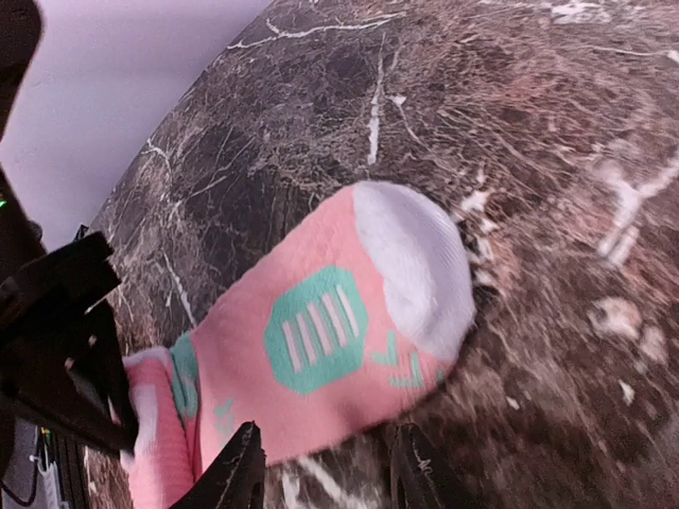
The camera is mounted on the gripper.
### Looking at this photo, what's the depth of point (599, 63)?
11.3 centimetres.

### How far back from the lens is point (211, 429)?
14.7 centimetres.

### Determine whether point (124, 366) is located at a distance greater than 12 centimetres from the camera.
Yes.

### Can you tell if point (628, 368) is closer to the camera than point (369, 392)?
Yes.

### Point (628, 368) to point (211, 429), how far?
16.4 centimetres.

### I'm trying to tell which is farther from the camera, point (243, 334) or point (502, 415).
Point (243, 334).

